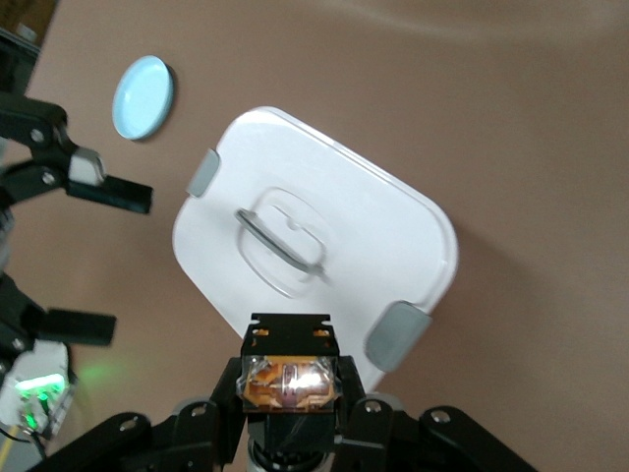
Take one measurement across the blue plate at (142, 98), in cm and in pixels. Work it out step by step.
Physical span ≈ 18.5 cm
Opposite edges: (130, 139), (157, 58)
Span in the image = sqrt((157 - 130)^2 + (139 - 58)^2) = 85 px
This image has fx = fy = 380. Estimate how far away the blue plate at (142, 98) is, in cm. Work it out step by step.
Depth = focal length * physical span / span in the image = 380 * 18.5 / 85 = 82.7 cm
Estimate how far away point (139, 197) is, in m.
0.35
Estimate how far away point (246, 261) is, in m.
0.44
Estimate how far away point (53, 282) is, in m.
0.93
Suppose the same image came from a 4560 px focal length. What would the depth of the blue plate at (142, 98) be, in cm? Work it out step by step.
Depth = focal length * physical span / span in the image = 4560 * 18.5 / 85 = 992.5 cm
